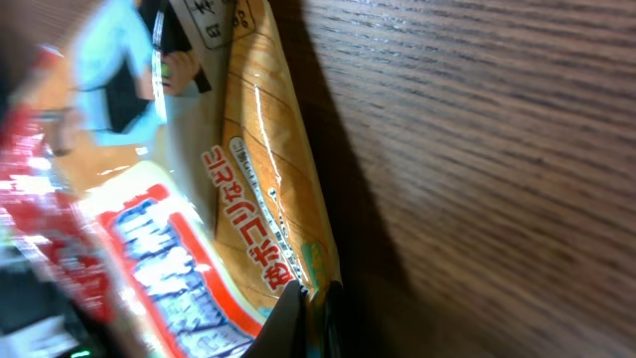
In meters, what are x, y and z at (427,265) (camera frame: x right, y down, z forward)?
(0.030, 0.023, 0.084)

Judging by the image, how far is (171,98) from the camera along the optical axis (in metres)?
0.12

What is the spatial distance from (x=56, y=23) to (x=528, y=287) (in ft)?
0.94

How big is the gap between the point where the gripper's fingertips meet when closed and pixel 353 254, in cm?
1.7

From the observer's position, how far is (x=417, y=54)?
0.236 ft

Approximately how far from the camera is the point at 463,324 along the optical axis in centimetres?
8.3

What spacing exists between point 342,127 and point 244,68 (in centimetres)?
3.9

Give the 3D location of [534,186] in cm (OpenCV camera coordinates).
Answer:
(4.4, 0.2, 6.5)

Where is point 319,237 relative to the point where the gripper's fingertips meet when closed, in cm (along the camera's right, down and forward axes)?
(0.2, -1.7, 0.1)

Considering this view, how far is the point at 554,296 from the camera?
0.222ft

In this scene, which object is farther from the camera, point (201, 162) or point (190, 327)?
point (190, 327)

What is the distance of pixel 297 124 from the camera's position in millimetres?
96

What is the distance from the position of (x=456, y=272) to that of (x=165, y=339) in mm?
161

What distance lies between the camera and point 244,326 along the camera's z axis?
5.31 inches

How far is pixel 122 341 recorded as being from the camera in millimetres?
235

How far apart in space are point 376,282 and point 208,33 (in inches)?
3.84

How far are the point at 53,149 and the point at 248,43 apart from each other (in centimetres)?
14.2

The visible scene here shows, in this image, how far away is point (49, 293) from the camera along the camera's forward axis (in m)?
0.21

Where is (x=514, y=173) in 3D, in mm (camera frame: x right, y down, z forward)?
(41, -1, 66)

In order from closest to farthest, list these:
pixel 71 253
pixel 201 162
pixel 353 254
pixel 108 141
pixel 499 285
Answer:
1. pixel 499 285
2. pixel 353 254
3. pixel 201 162
4. pixel 108 141
5. pixel 71 253

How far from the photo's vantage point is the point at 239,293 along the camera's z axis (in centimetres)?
13.0

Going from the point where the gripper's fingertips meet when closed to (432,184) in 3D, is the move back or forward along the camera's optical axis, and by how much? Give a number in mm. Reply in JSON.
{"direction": "back", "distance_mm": 17}

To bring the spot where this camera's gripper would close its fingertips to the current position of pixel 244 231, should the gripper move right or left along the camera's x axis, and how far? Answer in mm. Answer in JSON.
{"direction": "left", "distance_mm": 26}

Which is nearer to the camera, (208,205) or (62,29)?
(208,205)

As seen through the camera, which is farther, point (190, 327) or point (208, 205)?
point (190, 327)

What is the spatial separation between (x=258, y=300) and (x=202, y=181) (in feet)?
0.17

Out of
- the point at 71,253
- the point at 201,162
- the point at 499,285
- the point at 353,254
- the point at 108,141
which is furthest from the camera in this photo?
the point at 71,253
